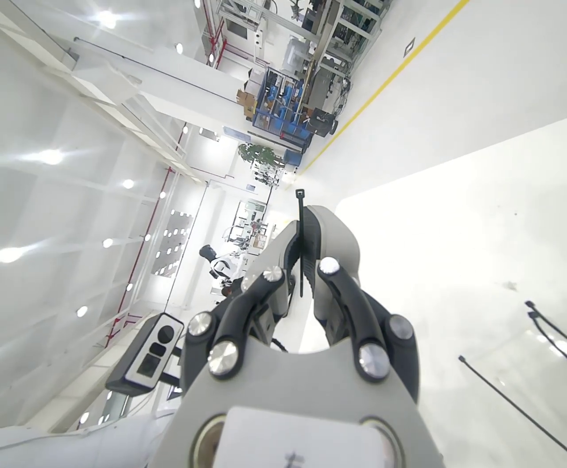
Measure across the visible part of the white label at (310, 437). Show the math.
Real size ~ 3.6 cm
Edges: (221, 437), (379, 437)
Apparent size = 379 - 221 = 158 px
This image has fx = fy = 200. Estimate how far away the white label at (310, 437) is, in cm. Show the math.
Depth = focal length * real size / apparent size = 200 * 3.6 / 158 = 4.6 cm
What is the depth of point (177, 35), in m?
4.99
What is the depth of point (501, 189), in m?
0.24
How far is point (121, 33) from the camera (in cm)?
394.2
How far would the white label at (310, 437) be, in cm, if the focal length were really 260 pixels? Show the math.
Depth = focal length * real size / apparent size = 260 * 3.6 / 158 = 5.9 cm
